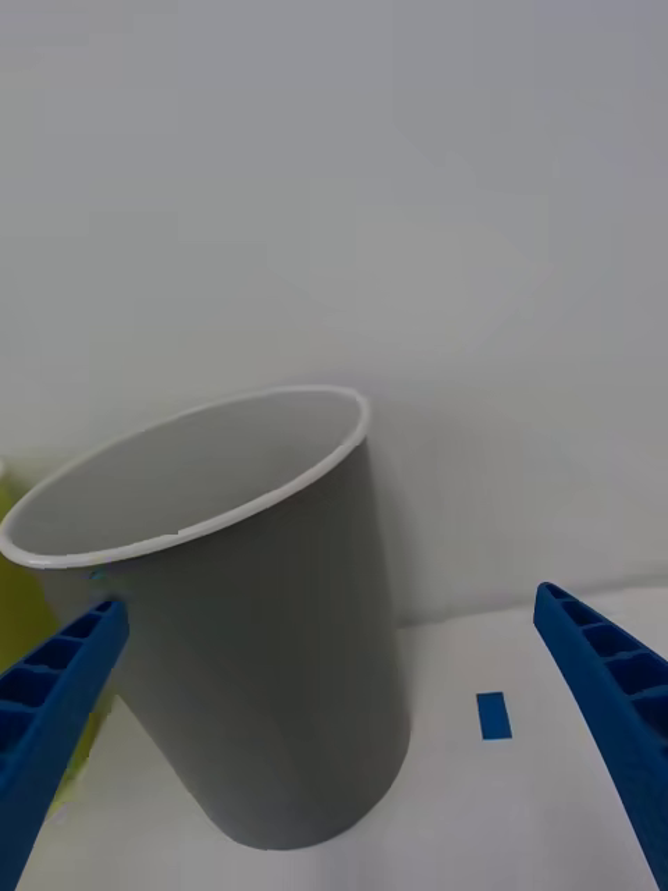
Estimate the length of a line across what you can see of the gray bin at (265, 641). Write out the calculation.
Real size ≈ 27.2 cm
Edges: (176, 417), (231, 837)
Size in the image = √((231 - 176)² + (837 - 417)²) = 424 px
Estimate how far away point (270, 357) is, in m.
0.387
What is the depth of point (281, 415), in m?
0.386
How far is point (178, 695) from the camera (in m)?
0.262
